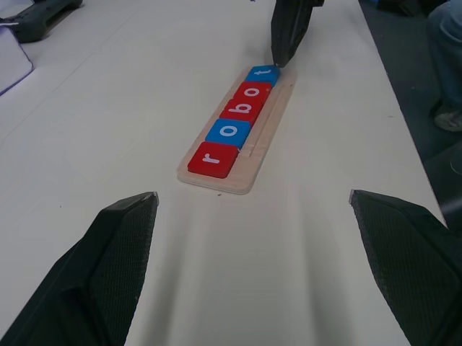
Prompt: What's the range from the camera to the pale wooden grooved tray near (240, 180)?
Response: Looks like 209 millimeters.

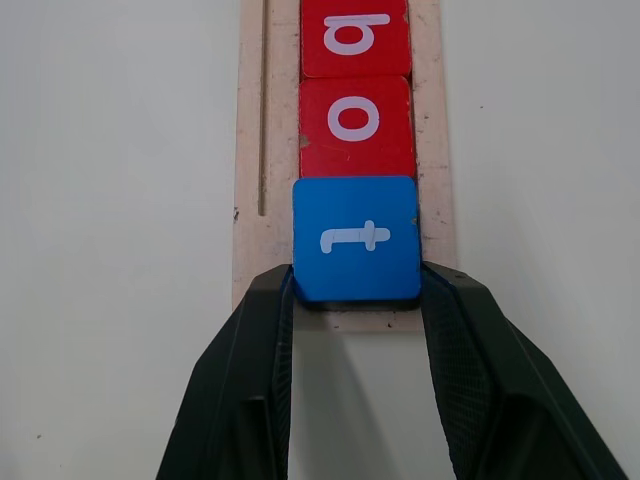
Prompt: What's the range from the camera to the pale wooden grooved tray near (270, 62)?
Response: Looks like 125 millimeters.

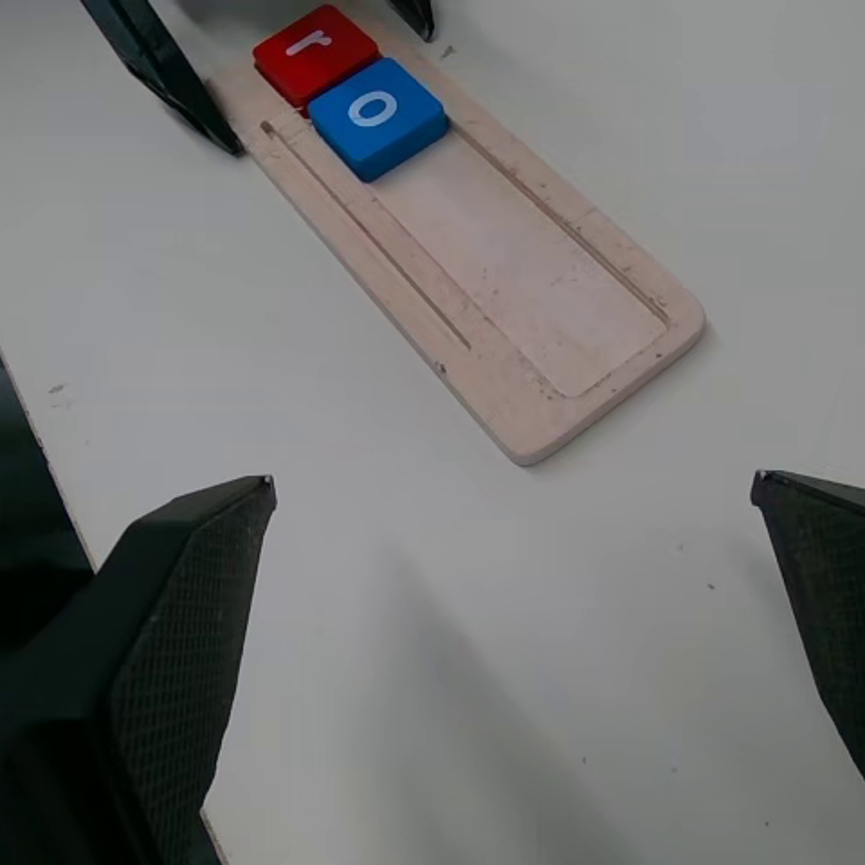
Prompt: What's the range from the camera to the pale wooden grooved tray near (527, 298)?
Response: Looks like 195 millimeters.

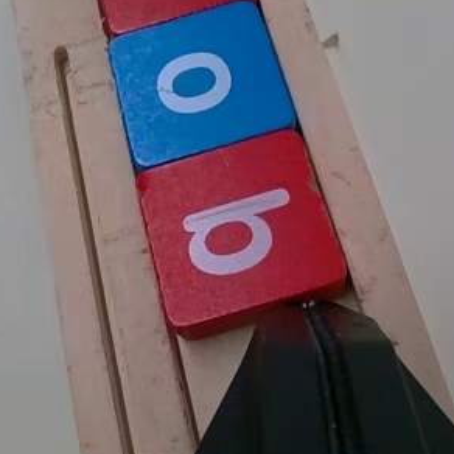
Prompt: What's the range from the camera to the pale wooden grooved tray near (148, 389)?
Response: Looks like 98 millimeters.

